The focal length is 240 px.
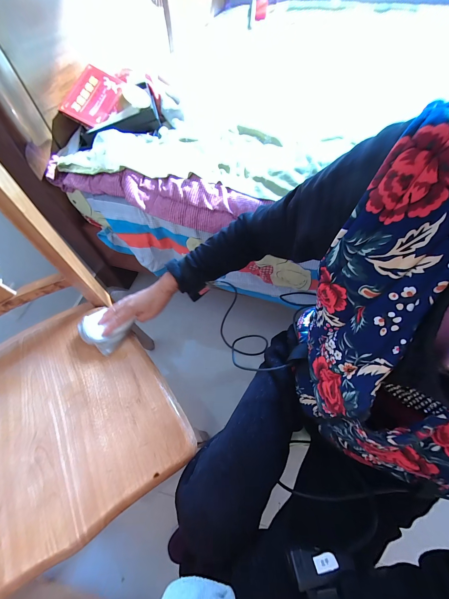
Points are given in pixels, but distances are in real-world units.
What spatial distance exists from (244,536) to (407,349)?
0.343 meters

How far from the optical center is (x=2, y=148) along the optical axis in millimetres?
519

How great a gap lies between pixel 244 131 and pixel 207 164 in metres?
0.138

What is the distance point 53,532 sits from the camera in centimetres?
33.6

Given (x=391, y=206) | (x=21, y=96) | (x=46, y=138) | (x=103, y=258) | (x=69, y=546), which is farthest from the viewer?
(x=103, y=258)

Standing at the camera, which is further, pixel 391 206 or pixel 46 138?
pixel 46 138

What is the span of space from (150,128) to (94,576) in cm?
115.8

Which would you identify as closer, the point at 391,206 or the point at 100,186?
the point at 391,206

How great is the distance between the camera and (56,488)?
36.3 centimetres

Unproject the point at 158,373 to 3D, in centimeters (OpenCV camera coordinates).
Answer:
(-13.0, 14.5, 46.1)

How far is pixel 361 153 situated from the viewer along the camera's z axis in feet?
0.619

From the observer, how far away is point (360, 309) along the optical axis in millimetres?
216

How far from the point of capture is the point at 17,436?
0.397 meters

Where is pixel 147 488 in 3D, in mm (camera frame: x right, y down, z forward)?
(-118, 289, 359)

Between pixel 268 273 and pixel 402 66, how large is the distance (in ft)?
1.730

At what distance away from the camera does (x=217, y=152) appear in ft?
2.160

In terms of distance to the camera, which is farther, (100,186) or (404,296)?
(100,186)

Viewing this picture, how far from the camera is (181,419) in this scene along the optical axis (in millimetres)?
408

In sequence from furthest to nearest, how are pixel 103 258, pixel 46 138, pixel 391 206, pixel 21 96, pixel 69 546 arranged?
1. pixel 103 258
2. pixel 46 138
3. pixel 21 96
4. pixel 69 546
5. pixel 391 206

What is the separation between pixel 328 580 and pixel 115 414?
356mm

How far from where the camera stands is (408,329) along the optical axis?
0.184m

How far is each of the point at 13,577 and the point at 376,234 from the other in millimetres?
594

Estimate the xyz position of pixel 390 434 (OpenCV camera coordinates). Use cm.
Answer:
(14.2, 11.6, 20.2)
